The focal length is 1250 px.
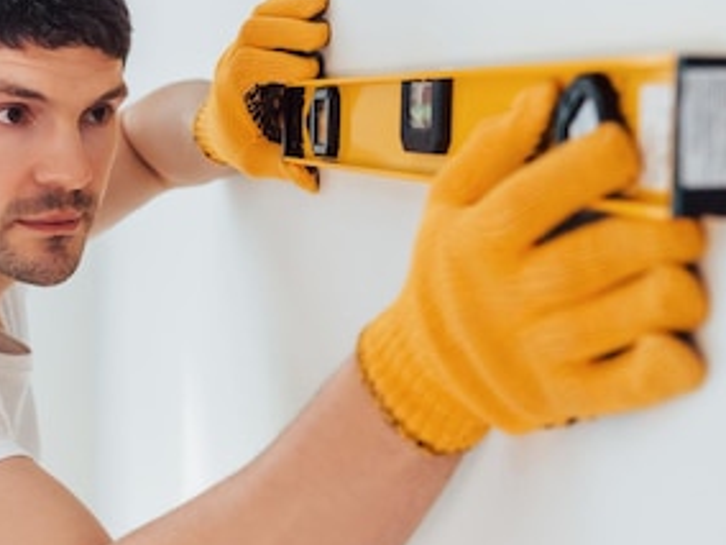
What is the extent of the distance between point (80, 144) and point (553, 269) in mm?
755

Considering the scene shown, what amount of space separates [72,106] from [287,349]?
33 centimetres

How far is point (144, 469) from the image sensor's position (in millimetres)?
2028

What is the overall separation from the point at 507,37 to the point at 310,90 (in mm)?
358

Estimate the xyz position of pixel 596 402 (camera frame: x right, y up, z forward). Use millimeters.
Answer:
(121, -67, 668)

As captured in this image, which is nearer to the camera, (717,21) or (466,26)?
(717,21)

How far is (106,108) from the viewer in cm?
132

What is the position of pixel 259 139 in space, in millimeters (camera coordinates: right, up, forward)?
(-108, 138, 1284)

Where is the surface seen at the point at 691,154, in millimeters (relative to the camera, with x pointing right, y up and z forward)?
(150, 54, 582)

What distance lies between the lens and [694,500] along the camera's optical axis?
65 cm

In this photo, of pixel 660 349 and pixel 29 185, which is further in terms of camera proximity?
pixel 29 185

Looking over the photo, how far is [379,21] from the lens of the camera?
1.02 m

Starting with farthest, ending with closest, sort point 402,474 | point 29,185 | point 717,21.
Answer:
point 29,185 → point 402,474 → point 717,21

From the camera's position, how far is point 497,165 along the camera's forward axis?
0.67m

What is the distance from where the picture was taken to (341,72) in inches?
44.5

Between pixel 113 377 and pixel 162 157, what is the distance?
2.60ft

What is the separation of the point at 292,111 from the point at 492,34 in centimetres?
40

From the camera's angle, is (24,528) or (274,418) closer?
(24,528)

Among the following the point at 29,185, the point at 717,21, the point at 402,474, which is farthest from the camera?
the point at 29,185

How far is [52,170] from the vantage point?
1.25 metres

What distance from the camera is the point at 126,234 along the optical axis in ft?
7.15

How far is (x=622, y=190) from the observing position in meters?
0.62

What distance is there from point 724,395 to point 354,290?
48 centimetres
